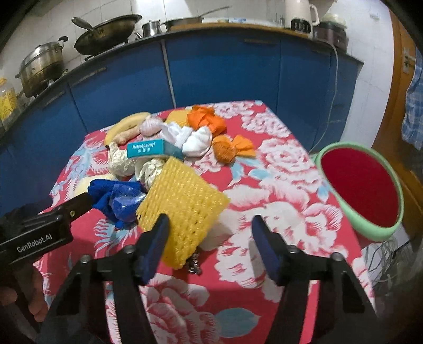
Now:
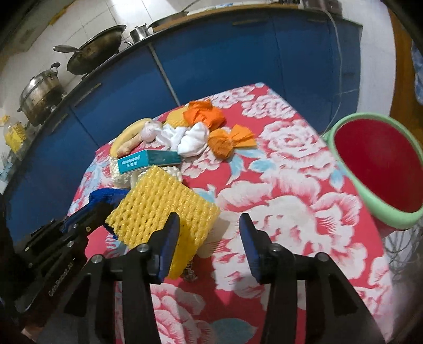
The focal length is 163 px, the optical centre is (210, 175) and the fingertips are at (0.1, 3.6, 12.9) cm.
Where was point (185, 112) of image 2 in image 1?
[190, 115]
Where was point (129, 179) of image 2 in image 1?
[130, 167]
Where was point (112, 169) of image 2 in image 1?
[111, 155]
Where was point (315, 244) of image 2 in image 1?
[305, 243]
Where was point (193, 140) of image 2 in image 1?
[197, 141]
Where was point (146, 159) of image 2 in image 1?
[160, 148]
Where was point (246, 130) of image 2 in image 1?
[247, 141]
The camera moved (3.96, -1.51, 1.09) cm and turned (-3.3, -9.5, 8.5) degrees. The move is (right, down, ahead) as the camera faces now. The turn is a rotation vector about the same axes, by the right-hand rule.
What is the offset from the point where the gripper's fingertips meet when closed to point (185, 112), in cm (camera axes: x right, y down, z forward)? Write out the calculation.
Same point in image 1: (190, 115)
Lens distortion: small
With the camera's turn undone = (190, 115) rotated by (3.3, 9.5, -8.5) degrees = (207, 107)
Shift in x = 207 - 185 = 22 px
Pixels from centre = 207 - 210 = -3 px
Depth = (focal length * move right - pixels from centre * move ahead) / shift = (163 * 3.96 - (-3) * 1.09) / 22 = (645.48 - (-3.27)) / 22 = 648.75 / 22 = 29.5 cm
Right of the camera: about -4.7 cm
Down from the camera: about -12.1 cm
From the fingertips = (right, down, depth) - fingertips = (-4.7, -12.1, 29.5) - (0.1, 3.6, 12.9) = (-4.8, -15.7, 16.6) cm
Is that point where the fingertips would close? no
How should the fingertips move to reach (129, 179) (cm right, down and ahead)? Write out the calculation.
Same point in image 1: (130, 167)
Lens distortion: small
With the camera's turn undone = (130, 167) rotated by (3.3, 9.5, -8.5) degrees = (160, 168)
Shift in x = 160 - 129 = 31 px
Pixels from centre = 160 - 210 = -50 px
Depth = (focal length * move right - pixels from centre * move ahead) / shift = (163 * 3.96 - (-50) * 1.09) / 31 = (645.48 - (-54.5)) / 31 = 699.98 / 31 = 22.6 cm
Right of the camera: about -12.3 cm
Down from the camera: about 0.5 cm
From the fingertips = (right, down, depth) - fingertips = (-12.3, 0.5, 22.6) - (0.1, 3.6, 12.9) = (-12.4, -3.1, 9.7) cm
Is that point where the fingertips would close? no
